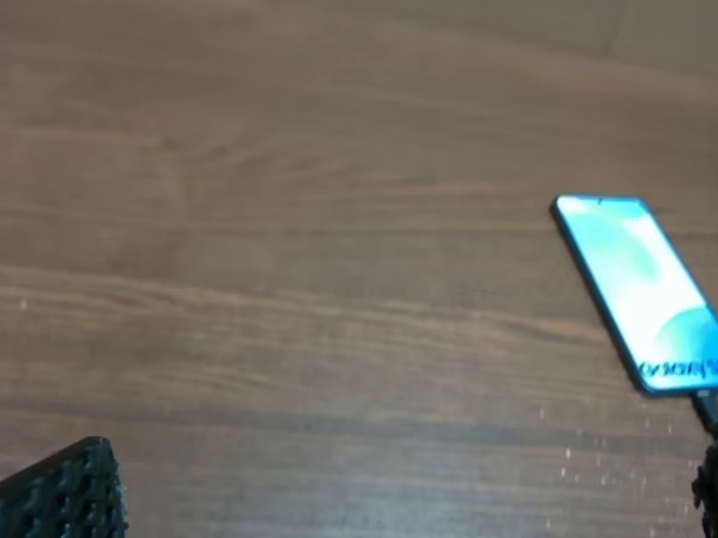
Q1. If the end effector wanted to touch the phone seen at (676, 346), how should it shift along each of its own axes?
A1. Move the gripper 6.5 in right, 4.5 in down and 8.1 in forward.

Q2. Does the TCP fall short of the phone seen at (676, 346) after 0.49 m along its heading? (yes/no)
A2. no

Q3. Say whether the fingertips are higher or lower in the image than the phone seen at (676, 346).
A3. In the image, the fingertips appear lower than the phone seen at (676, 346).

